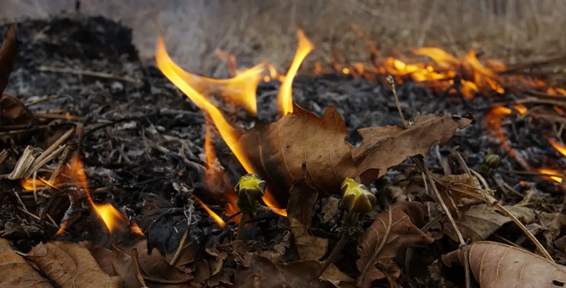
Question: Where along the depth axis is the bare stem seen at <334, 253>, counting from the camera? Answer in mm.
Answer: The camera is separated from the bare stem seen at <334, 253> by 300 millimeters.

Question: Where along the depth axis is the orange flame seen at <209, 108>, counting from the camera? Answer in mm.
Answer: The camera is separated from the orange flame seen at <209, 108> by 375 millimeters.

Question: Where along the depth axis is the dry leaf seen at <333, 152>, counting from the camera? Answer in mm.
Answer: The camera is separated from the dry leaf seen at <333, 152> by 333 millimeters.

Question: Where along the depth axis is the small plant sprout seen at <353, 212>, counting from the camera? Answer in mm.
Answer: The camera is separated from the small plant sprout seen at <353, 212> by 289 millimeters.

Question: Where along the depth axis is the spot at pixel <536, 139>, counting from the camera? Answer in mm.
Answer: The camera is separated from the spot at pixel <536, 139> by 527 millimeters.

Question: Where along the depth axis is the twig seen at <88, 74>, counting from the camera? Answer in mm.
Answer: The camera is separated from the twig seen at <88, 74> by 621 millimeters.

